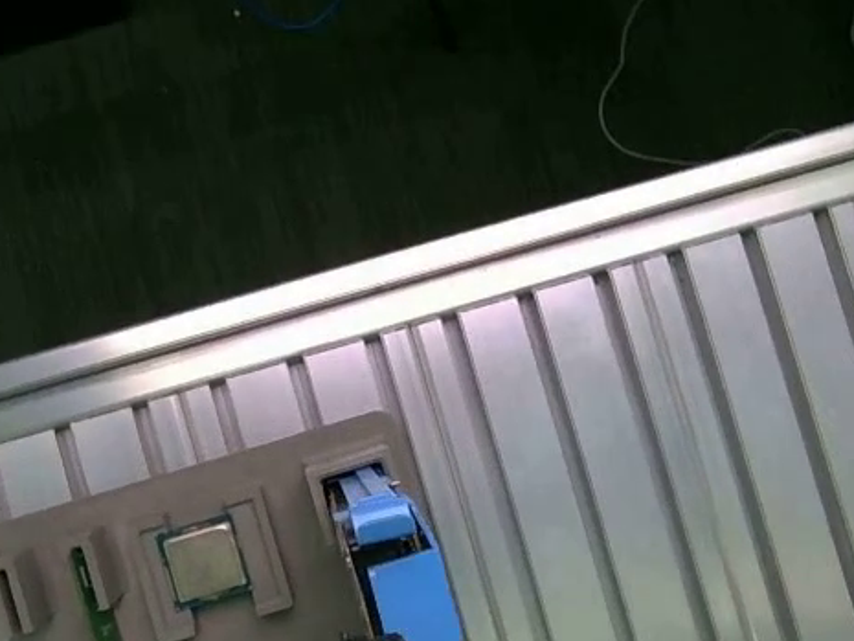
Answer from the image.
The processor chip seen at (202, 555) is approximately 3.4 centimetres in width.
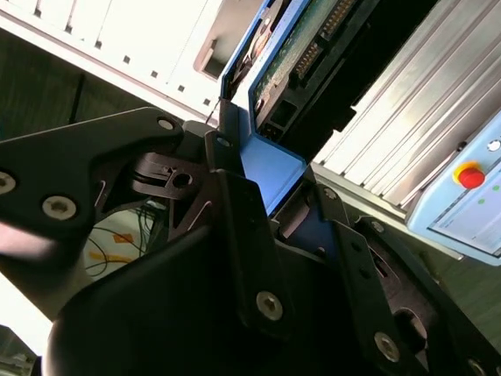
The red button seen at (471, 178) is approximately 2.9 centimetres in width.
